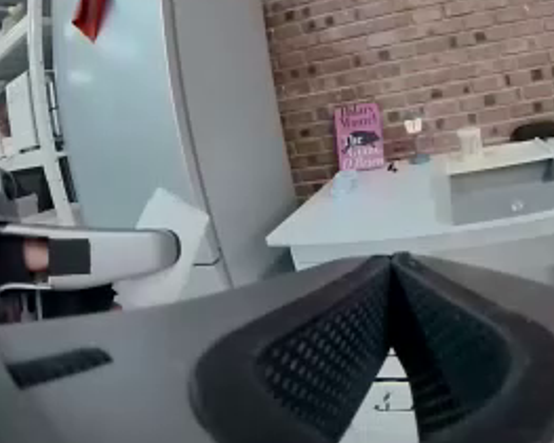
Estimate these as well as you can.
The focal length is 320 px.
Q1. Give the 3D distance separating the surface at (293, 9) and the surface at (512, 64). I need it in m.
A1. 0.872

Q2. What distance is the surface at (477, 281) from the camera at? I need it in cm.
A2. 8.3

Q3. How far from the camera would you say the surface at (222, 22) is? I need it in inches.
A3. 34.3

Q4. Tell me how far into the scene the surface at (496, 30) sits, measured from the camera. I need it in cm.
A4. 76.1

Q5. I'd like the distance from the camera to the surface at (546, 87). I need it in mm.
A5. 760

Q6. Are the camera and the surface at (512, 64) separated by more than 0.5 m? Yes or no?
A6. yes

